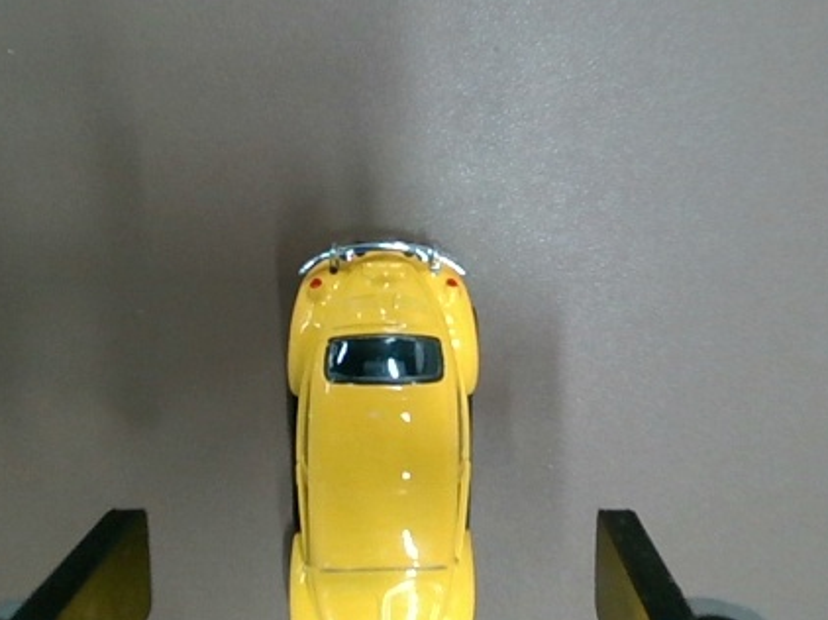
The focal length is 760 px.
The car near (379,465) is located 13 millimetres from the end effector's fingertips.
